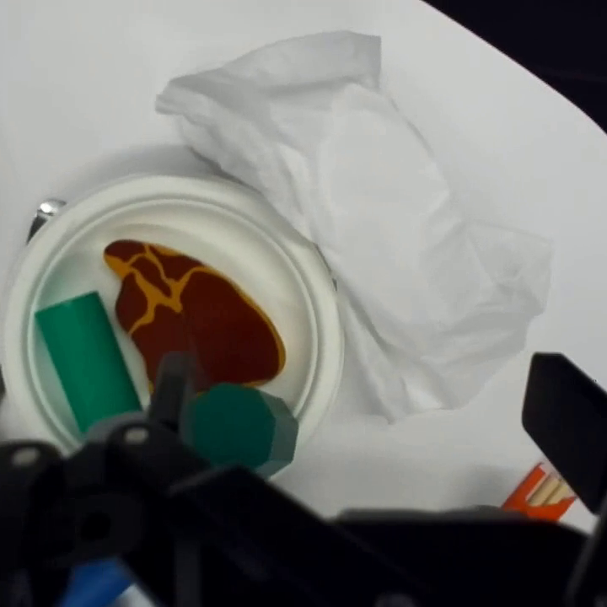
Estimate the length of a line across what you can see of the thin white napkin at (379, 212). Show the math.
Real size ≈ 17.7 cm
Edges: (259, 49), (496, 369)
Size in pixels = √((496 − 259)² + (369 − 49)²) = 398 px
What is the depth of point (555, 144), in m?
0.28
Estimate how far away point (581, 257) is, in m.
0.29
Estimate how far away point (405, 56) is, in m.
0.28
